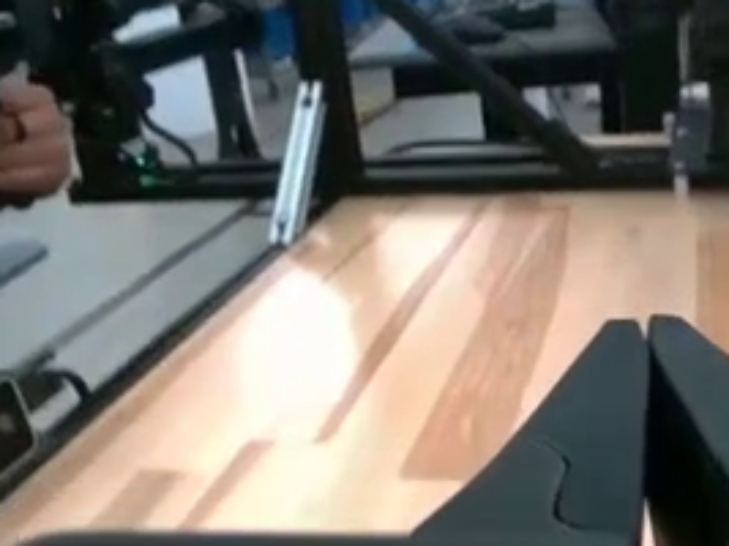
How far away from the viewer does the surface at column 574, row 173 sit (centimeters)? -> 74.5
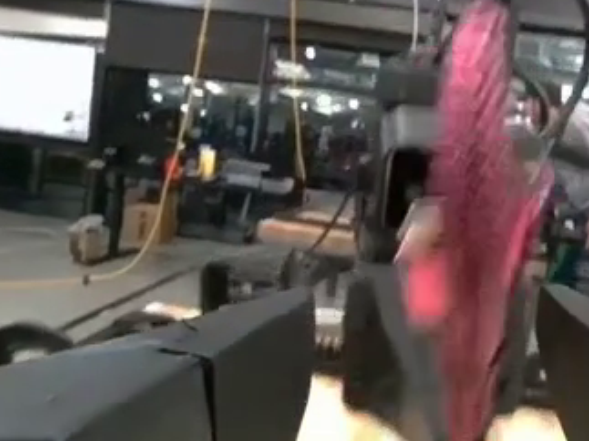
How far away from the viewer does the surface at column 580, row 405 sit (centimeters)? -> 8.3
